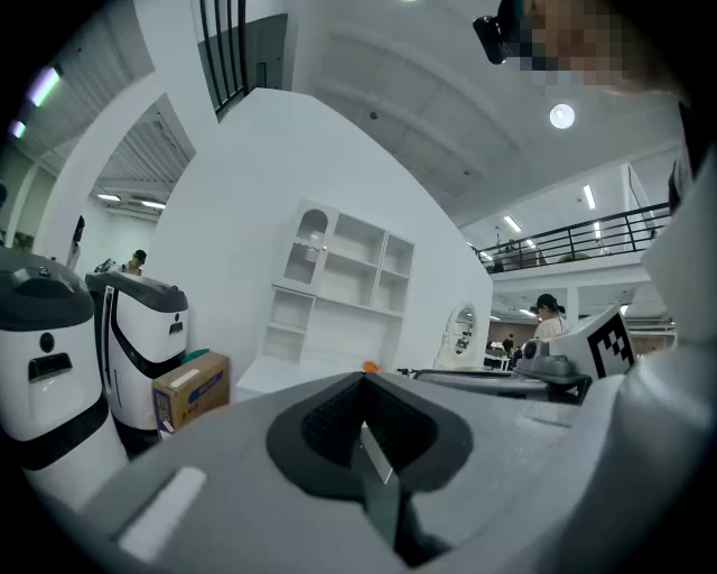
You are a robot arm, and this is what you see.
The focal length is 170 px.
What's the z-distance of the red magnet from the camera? red magnet not visible
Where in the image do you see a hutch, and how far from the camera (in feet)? (342, 281), 4 ft
